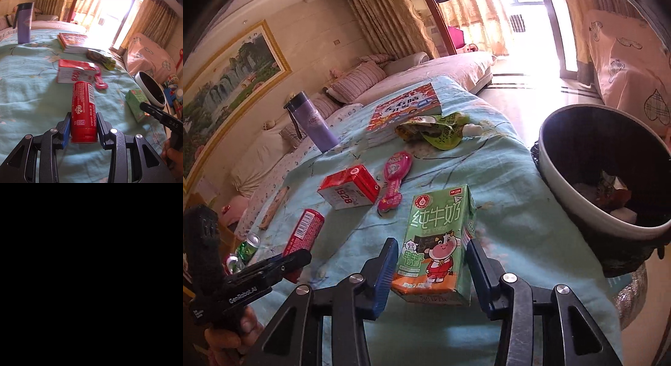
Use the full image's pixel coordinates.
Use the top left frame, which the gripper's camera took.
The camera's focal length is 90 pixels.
Less than 260cm from the camera: is that where the pink-covered seat at [150, 59] is? Write 1 for yes and 0 for no.
1

Need depth of the carton at [135, 101] from the camera. Round it.
about 19cm

What's nearer the camera in this picture, the teal floral cloth at [17, 91] or the spot at [76, 47]?
the teal floral cloth at [17, 91]

What's the as-the-crow-flies distance from the pink-covered seat at [150, 59] to the teal floral cloth at [17, 91]? Round it.
about 159cm

